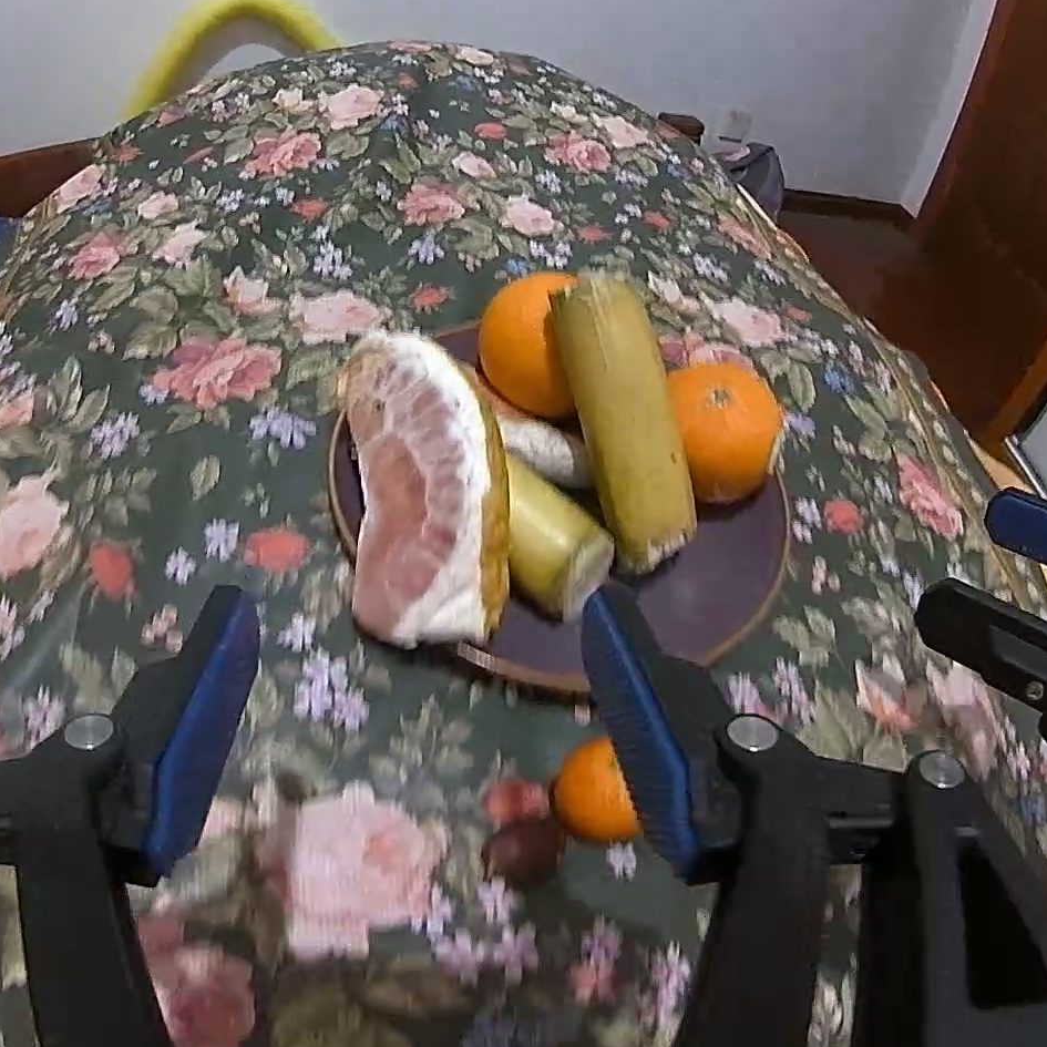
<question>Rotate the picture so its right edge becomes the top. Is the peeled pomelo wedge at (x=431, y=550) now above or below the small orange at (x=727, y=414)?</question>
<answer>below</answer>
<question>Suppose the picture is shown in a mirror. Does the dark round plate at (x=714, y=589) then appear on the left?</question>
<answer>yes</answer>
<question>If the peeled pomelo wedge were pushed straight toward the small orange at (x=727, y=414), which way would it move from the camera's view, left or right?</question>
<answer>right</answer>
